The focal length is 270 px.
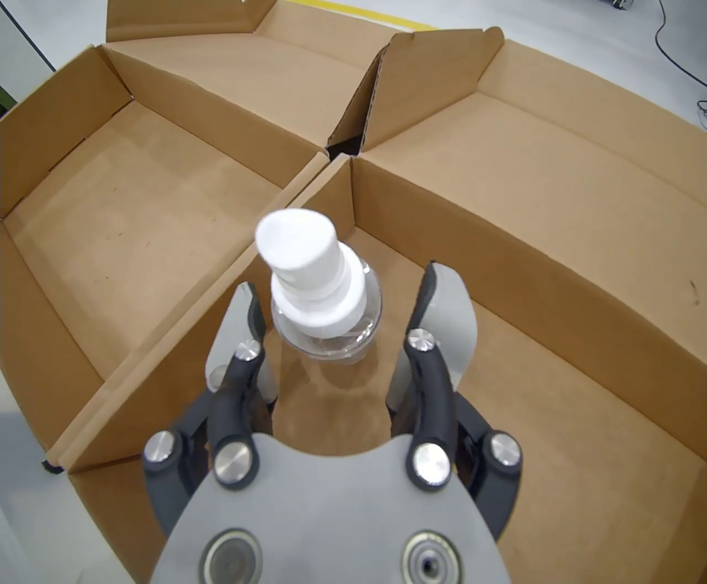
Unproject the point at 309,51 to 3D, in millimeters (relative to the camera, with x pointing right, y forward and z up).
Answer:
(-41, 321, 291)

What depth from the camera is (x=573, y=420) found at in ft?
0.485

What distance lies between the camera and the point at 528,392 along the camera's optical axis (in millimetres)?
156

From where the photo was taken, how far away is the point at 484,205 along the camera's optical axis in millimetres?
132

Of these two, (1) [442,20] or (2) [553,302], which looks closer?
(2) [553,302]

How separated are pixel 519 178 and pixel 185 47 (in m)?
0.343

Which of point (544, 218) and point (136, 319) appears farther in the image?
point (136, 319)

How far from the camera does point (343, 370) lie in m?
0.174

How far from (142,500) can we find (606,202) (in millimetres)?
312

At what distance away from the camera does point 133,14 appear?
249 mm

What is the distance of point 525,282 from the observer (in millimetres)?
138

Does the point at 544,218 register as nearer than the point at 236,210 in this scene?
Yes

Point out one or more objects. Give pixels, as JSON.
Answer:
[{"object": "white cap", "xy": [306, 261]}]

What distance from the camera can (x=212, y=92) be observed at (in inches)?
7.34

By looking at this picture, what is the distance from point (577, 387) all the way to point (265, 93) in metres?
0.295

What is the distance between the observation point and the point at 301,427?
0.164 meters

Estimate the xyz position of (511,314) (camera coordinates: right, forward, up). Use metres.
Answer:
(0.109, 0.165, -0.022)

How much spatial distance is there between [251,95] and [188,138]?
0.124 m
